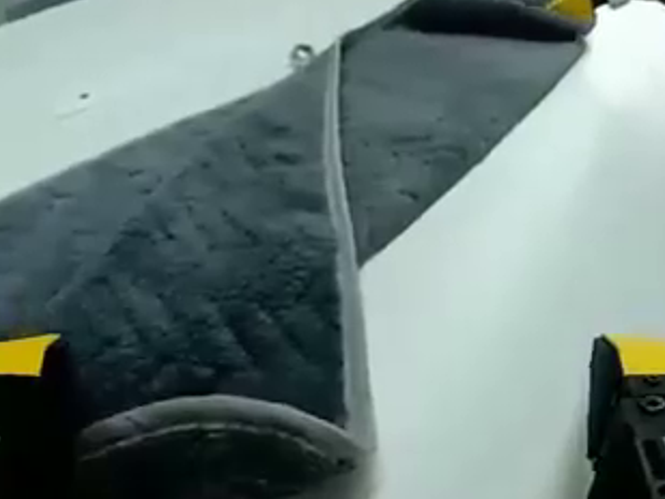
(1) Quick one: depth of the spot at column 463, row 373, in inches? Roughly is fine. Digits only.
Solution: 6
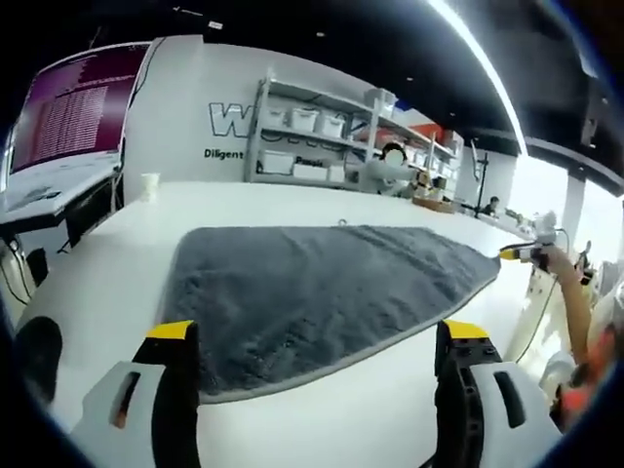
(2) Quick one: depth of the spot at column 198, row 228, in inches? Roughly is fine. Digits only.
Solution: 14
